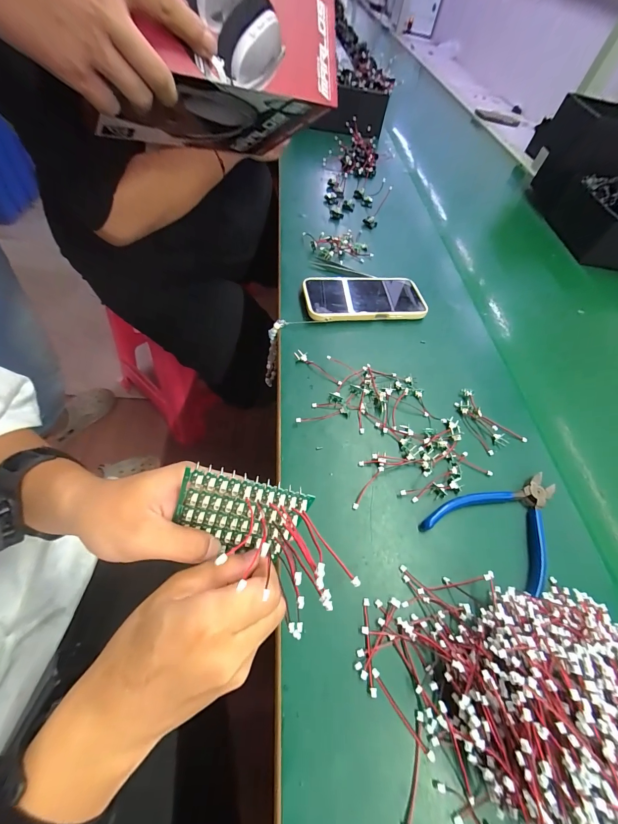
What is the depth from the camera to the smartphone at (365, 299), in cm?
45.2
